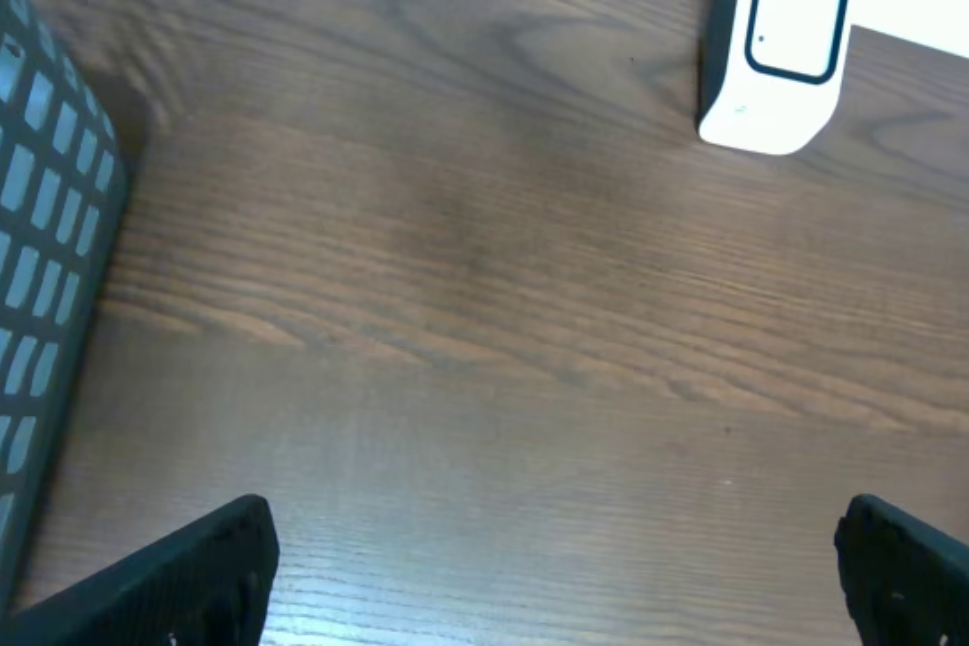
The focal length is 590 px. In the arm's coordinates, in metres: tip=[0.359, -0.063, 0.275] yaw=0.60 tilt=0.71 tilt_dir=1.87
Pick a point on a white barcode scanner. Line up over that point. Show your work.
White barcode scanner: pixel (776, 38)
Where the gripper would land: (438, 473)
Offset right in the image ≈ 0.210 m
Offset up in the image ≈ 0.293 m
Image right, in the arm's axes = (cos(yaw), sin(yaw)) = (cos(0.60), sin(0.60)) = (0.825, 0.565)
Image up, in the arm's axes = (-sin(yaw), cos(yaw)) = (-0.565, 0.825)
Move = offset right × image right + offset up × image up = 0.210 × (0.825, 0.565) + 0.293 × (-0.565, 0.825) = (0.008, 0.360) m
Target = tip + move = (0.359, -0.063) + (0.008, 0.360) = (0.367, 0.297) m
Distance to move = √(0.008² + 0.360²) = 0.360 m
Already lined up (within 0.02 m)? 0.360 ≥ 0.02, so no
